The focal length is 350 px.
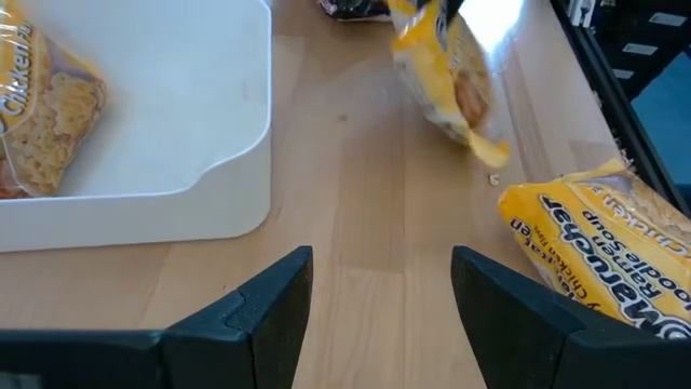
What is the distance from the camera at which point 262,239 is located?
8.50 inches

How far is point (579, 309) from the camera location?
66mm

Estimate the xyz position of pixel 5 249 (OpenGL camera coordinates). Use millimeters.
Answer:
(-190, -28, -192)

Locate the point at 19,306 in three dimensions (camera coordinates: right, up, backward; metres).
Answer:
(-0.172, -0.057, -0.181)

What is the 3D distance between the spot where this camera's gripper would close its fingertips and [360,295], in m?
0.10

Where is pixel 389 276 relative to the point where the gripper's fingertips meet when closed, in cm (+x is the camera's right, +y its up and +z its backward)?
(1.4, -2.8, -10.1)

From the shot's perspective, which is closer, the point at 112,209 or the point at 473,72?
the point at 112,209

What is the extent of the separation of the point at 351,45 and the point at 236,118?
0.473ft

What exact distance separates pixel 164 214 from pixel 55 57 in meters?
0.13

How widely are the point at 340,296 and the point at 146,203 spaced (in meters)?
0.11

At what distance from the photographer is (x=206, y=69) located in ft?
0.93

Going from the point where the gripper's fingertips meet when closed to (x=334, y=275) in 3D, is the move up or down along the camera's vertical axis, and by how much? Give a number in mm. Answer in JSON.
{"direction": "down", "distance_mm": 27}

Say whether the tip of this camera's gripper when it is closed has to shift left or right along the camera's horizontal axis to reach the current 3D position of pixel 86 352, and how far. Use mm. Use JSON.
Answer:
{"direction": "left", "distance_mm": 37}

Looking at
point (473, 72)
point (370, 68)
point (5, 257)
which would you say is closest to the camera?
point (5, 257)

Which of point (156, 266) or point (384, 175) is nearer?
point (156, 266)

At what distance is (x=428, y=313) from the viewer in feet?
0.66

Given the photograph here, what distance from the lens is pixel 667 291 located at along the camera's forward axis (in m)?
0.16

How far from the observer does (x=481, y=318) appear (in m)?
0.09

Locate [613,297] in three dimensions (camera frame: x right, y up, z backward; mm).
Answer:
(123, -46, -160)

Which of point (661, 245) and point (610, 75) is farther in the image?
point (610, 75)

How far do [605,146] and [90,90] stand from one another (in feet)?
1.30

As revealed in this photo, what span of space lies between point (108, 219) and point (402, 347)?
6.53 inches

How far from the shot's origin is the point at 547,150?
0.933 ft

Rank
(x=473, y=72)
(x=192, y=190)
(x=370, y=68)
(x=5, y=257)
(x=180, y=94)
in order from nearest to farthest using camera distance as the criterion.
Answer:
(x=192, y=190)
(x=5, y=257)
(x=473, y=72)
(x=180, y=94)
(x=370, y=68)

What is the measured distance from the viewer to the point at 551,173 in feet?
0.89

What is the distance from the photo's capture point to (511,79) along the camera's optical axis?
0.33 m

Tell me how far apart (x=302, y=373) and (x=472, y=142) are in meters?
0.17
